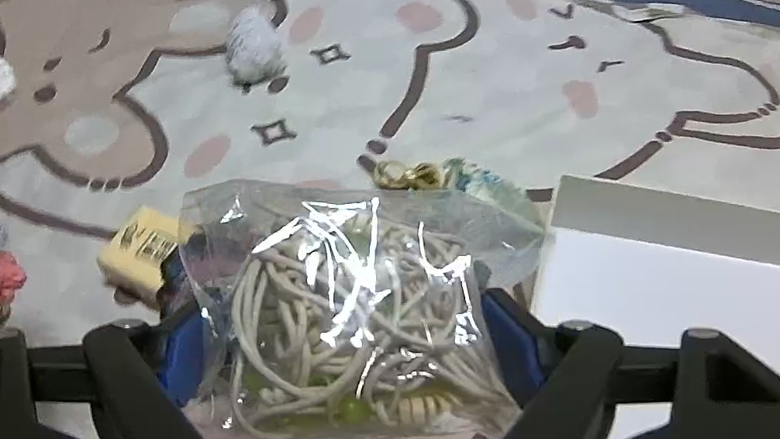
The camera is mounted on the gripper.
Please check if the small white fluffy pompom's width goes beyond 0.8 inches.
yes

Camera distance of the small white fluffy pompom? Use a full sentence.
The small white fluffy pompom has a depth from the camera of 18 inches.

